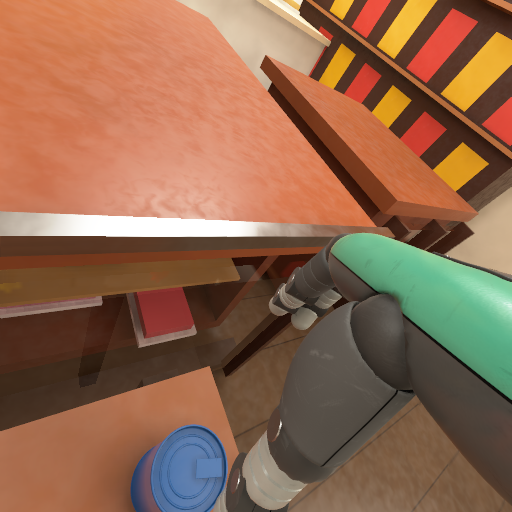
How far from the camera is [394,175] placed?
50.04 inches

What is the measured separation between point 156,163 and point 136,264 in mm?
464

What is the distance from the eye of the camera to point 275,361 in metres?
1.469

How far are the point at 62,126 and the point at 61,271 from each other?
1.467 feet

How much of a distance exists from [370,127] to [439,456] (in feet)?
6.344

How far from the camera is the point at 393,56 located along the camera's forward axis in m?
2.582

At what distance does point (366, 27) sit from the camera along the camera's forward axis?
2.773m

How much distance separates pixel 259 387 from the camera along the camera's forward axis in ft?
4.389

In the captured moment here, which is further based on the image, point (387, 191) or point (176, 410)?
point (387, 191)

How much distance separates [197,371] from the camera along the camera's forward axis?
0.391 m

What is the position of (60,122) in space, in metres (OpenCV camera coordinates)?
(-0.300, -0.205, 0.438)

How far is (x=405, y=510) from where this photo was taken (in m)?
1.302

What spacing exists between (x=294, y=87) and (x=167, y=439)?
5.188 feet

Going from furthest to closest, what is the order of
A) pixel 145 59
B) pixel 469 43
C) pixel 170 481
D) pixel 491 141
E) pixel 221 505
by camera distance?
pixel 469 43
pixel 491 141
pixel 145 59
pixel 170 481
pixel 221 505

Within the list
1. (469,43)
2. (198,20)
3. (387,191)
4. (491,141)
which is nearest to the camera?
(387,191)

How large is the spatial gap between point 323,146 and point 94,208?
1.255 metres

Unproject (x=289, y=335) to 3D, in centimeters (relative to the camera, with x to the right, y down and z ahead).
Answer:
(19.1, 45.2, 162.3)

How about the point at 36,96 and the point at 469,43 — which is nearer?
the point at 36,96

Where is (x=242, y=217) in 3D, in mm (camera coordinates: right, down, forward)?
(-24, -69, 509)

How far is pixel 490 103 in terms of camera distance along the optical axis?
205.6 centimetres

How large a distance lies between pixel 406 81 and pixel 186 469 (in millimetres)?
3153

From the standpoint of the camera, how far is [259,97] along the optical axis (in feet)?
3.298

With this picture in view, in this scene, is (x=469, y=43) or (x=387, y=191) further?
(x=469, y=43)
